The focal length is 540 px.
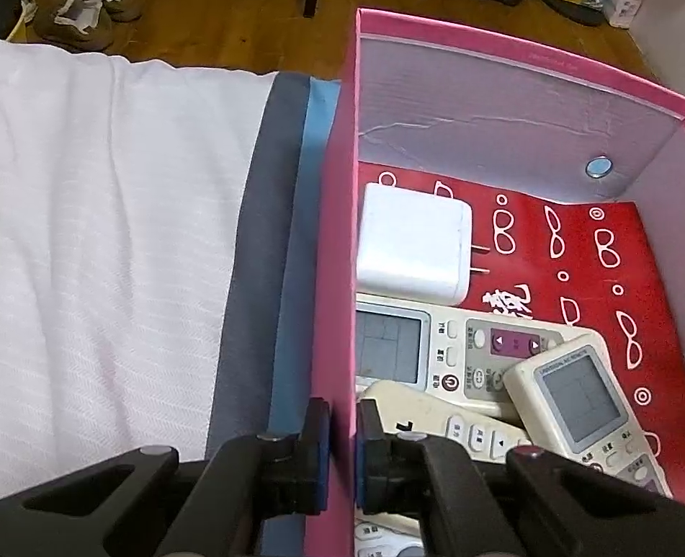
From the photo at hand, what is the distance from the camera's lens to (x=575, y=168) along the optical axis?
0.308 metres

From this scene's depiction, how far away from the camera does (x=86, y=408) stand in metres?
0.224

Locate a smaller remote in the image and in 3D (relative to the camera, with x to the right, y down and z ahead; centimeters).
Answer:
[580, 400], at (10.5, 5.3, 21.8)

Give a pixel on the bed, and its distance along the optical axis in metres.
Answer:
(7, 245), 0.257 metres

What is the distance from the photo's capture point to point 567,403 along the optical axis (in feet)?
0.706

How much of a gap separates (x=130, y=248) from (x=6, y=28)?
63.2 centimetres

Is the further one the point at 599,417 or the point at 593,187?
the point at 593,187

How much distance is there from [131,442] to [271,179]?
0.168 m

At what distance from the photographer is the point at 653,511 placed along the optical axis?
65mm

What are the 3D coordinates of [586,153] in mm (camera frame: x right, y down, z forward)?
(148, -76, 298)

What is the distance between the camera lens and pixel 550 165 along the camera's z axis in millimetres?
306

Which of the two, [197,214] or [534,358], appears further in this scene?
[197,214]

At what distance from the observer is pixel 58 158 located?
0.963 ft

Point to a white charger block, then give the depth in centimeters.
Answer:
(414, 243), 25.3 centimeters

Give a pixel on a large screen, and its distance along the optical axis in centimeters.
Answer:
(391, 346), 24.0 centimeters

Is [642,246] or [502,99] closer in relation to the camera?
[502,99]

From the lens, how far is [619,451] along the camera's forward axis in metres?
0.206

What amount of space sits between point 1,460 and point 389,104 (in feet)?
0.864

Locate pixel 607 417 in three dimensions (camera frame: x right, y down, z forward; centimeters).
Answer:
(11.9, 6.2, 21.5)

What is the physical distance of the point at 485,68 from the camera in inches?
10.07

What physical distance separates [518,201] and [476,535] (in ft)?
0.895
